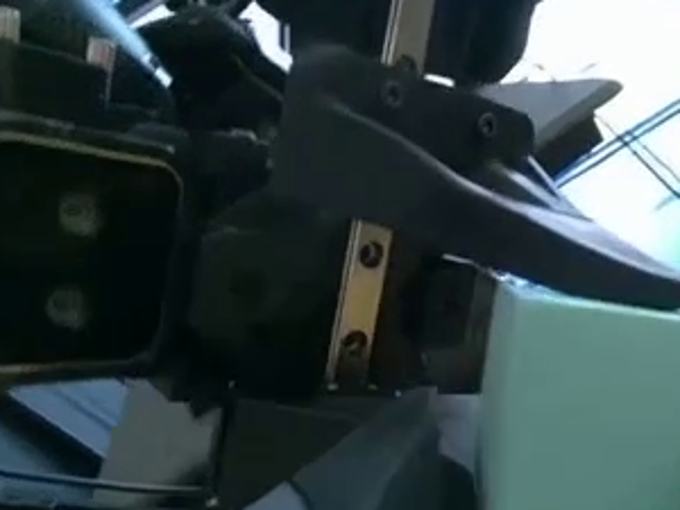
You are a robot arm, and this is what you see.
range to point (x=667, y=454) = 8.4 centimeters
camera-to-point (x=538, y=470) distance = 8.7 centimeters
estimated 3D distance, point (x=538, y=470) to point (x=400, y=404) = 2.1 centimeters
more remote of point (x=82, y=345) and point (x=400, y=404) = Point (x=82, y=345)
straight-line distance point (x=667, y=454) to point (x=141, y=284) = 11.2 centimeters
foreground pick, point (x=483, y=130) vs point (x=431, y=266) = Point (x=483, y=130)
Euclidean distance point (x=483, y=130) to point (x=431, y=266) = 3.7 centimeters
